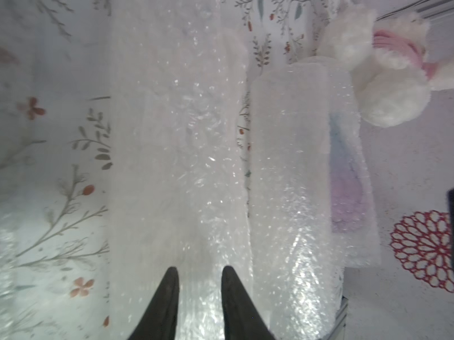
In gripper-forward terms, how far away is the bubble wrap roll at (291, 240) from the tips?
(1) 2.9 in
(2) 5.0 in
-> (1) 2.9 in
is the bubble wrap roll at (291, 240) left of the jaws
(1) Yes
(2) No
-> (2) No
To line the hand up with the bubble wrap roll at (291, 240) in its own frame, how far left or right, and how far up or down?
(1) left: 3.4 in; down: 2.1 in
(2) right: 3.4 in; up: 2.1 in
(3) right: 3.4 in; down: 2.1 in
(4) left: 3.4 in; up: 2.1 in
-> (3) right: 3.4 in; down: 2.1 in
